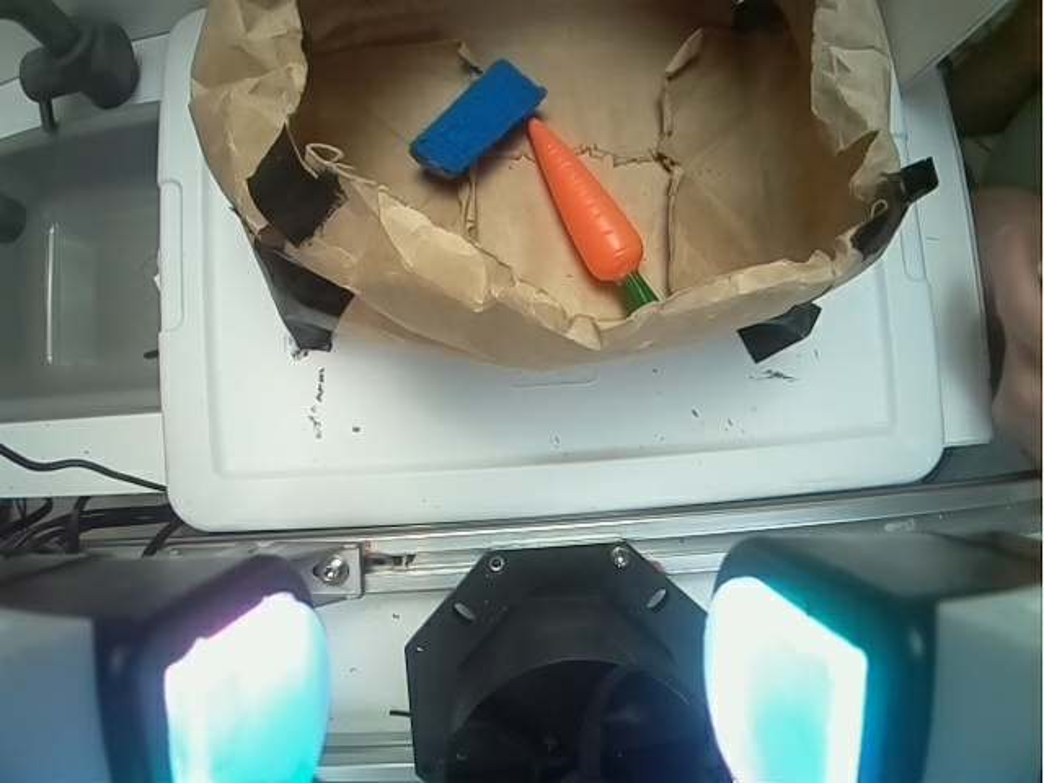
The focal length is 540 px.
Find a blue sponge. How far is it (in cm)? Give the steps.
Position in the image: (501, 97)
Endpoints: (457, 99), (496, 141)
Size in pixels = sqrt((496 - 457)^2 + (141 - 99)^2) = 57 px
Actual size: about 2.8 cm
Distance = focal length * actual size / size in pixels = 540 * 2.8 / 57 = 26.5 cm
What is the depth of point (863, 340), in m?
0.279
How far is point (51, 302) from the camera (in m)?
0.292
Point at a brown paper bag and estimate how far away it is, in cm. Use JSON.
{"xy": [741, 145], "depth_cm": 27.5}
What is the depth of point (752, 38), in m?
0.265
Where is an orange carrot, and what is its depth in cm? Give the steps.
Position in the image: (604, 235)
Endpoints: (566, 226), (611, 199)
Size in pixels = sqrt((611 - 566)^2 + (226 - 199)^2) = 52 px
Actual size: about 2.5 cm
Distance = focal length * actual size / size in pixels = 540 * 2.5 / 52 = 26.0 cm
